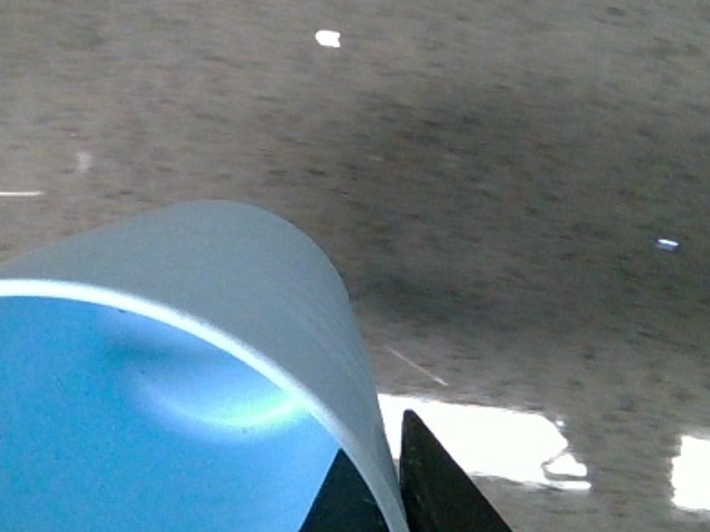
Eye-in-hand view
the spot at pixel <169, 374> camera range = 16.8 centimetres.
shallower of the spot at pixel <129, 531> and the spot at pixel <463, 400> = The spot at pixel <129, 531>.
the spot at pixel <552, 373> distance to camera = 21.4 centimetres.
shallower of the spot at pixel <355, 511> and the spot at pixel <100, 400> = The spot at pixel <355, 511>.
the spot at pixel <258, 427> depth (from camera) = 17.0 centimetres.
